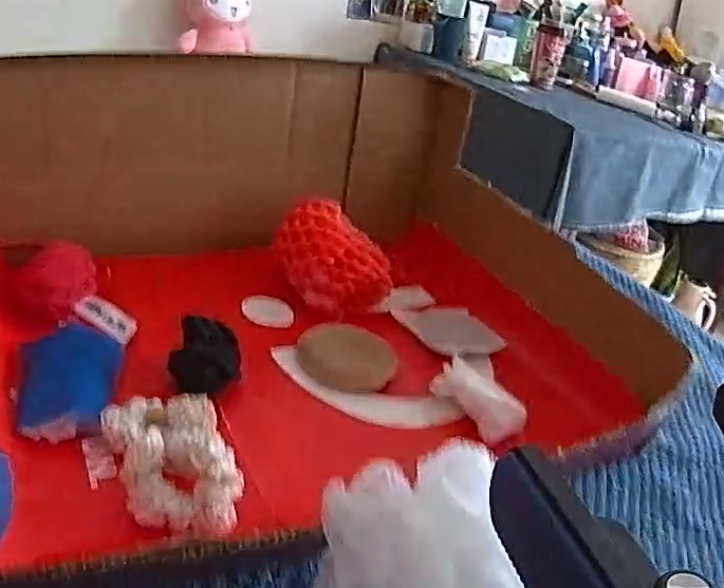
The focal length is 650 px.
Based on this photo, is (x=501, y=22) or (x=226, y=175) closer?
(x=226, y=175)

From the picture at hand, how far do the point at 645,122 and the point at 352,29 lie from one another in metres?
0.73

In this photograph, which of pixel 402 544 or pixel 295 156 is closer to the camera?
pixel 402 544

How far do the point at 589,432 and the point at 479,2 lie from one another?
56.07 inches

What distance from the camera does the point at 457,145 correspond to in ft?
1.52

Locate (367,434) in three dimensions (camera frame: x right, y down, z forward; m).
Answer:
(0.004, 0.068, 0.312)

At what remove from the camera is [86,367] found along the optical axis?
0.938 ft

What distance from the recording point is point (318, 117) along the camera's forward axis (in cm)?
42.9

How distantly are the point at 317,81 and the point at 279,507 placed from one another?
0.911 feet

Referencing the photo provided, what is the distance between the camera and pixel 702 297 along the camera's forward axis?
1821mm

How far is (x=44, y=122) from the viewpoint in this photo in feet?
1.12

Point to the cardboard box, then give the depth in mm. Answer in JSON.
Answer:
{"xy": [148, 137], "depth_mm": 378}

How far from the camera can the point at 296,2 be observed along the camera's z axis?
1.39 m

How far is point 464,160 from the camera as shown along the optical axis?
129.9 centimetres

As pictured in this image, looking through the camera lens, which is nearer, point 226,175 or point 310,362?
point 310,362

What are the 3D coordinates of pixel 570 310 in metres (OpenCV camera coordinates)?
(0.126, 0.011, 0.381)

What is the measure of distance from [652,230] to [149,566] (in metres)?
1.85

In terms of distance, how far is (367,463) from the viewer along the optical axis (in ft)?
0.96
